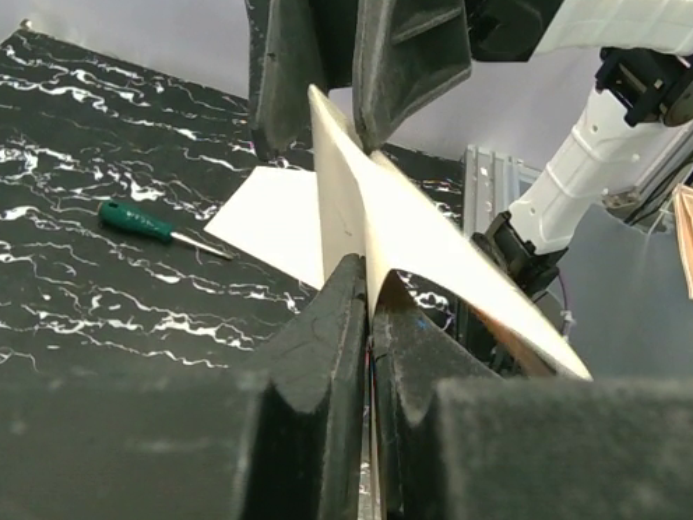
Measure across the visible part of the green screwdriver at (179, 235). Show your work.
Actual span ~ 15.3 cm
Edges: (98, 208), (227, 251)
Apparent span = sqrt((227 - 98)**2 + (251 - 208)**2) = 136 px
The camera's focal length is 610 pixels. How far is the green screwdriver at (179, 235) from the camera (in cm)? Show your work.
Distance from the camera = focal length * actual span / apparent span = 610 * 15.3 / 136 = 68.6 cm
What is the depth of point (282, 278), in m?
0.724
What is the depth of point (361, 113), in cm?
16.3
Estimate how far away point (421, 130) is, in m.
0.970
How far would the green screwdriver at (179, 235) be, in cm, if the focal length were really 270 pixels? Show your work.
Distance from the camera = focal length * actual span / apparent span = 270 * 15.3 / 136 = 30.4 cm
